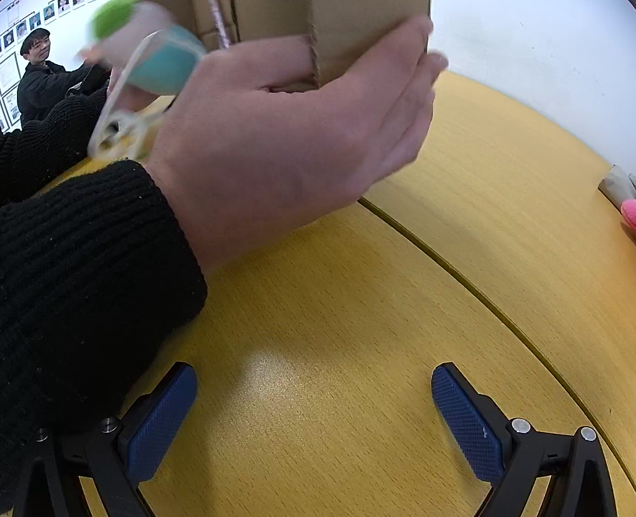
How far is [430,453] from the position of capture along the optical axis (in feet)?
0.28

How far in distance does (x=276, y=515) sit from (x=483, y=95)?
2.474 feet

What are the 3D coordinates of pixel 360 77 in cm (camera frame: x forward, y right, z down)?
(8.0, 1.4, -6.1)

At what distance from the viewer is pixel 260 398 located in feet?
0.33

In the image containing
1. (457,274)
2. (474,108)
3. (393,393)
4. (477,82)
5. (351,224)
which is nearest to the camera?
(393,393)

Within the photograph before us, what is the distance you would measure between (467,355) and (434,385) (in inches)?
1.01

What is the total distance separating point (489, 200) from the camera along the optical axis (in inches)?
7.52

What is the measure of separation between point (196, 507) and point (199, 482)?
0.038ft

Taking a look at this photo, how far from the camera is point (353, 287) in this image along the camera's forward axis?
0.445 ft

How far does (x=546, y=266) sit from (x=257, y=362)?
19.1cm

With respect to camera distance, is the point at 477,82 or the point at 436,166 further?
the point at 477,82

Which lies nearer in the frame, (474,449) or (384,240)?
(474,449)

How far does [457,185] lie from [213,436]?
0.750 feet

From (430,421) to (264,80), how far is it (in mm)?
143

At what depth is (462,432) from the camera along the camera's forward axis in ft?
0.24

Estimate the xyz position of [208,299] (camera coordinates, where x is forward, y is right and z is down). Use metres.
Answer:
(0.130, -0.054, 0.020)

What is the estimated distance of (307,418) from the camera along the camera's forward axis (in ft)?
0.31

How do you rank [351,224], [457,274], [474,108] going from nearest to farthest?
[457,274] → [351,224] → [474,108]

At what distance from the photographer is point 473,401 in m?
0.07

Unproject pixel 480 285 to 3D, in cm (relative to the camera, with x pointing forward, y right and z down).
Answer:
(13.7, 9.0, 1.3)

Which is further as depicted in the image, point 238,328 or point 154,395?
point 238,328

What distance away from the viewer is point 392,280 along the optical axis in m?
0.14

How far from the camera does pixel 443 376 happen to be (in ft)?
0.30
